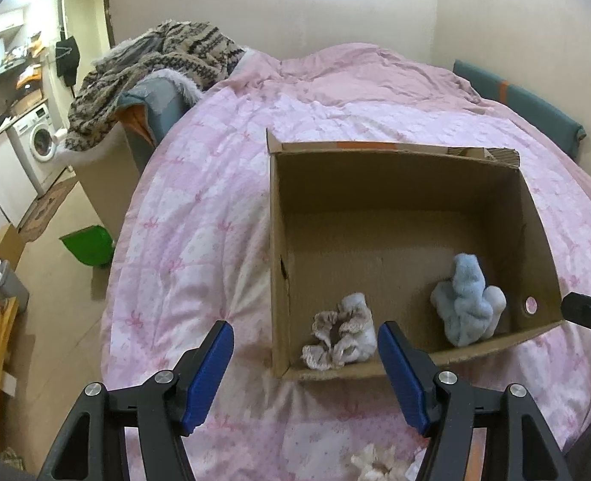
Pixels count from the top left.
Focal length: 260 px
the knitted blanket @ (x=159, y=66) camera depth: 46.5 cm
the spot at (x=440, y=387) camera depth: 6.3 cm
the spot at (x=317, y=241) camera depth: 29.8 cm
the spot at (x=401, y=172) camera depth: 24.4 cm
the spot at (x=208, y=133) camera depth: 47.5 cm
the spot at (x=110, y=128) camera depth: 51.1 cm
